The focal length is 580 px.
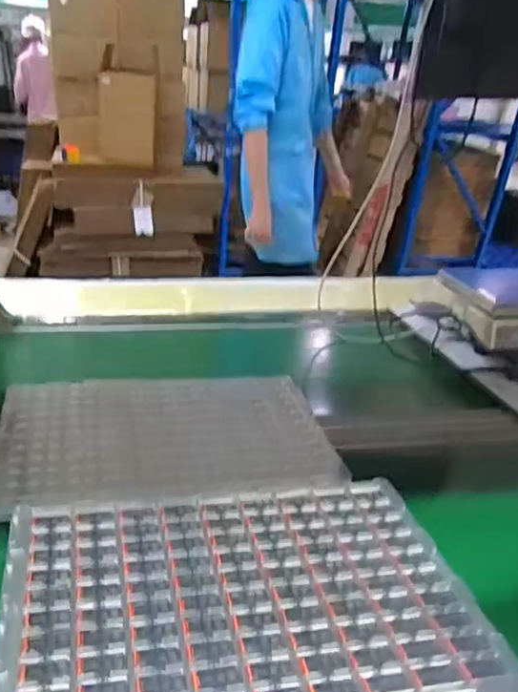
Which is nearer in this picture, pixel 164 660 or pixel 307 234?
pixel 164 660

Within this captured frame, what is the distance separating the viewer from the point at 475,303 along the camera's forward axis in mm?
1243

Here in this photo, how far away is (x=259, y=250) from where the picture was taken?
8.451 feet

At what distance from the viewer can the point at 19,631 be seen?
0.46 meters

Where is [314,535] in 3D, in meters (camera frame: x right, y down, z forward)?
(0.061, 0.212, 0.618)

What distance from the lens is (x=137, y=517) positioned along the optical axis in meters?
0.61

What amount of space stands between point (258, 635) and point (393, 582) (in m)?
0.16

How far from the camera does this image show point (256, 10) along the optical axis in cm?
216.1

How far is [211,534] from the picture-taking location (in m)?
0.60

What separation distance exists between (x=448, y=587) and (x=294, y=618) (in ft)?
0.56

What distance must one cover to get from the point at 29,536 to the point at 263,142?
1.91 metres

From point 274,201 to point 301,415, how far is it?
63.36 inches

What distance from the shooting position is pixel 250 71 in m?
2.16

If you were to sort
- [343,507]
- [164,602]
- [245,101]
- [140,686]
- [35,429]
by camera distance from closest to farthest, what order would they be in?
1. [140,686]
2. [164,602]
3. [343,507]
4. [35,429]
5. [245,101]

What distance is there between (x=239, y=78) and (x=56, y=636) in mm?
2050

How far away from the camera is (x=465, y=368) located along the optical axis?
1.22m

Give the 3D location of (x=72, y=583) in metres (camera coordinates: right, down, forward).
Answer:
(-0.182, 0.229, 0.514)

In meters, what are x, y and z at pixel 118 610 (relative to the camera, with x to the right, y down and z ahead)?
(-0.132, 0.246, 0.492)

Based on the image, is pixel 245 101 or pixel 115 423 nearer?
pixel 115 423

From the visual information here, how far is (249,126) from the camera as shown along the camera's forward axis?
7.317 feet

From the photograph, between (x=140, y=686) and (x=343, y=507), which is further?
(x=343, y=507)

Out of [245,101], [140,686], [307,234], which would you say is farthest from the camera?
[307,234]

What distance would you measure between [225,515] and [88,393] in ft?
1.21
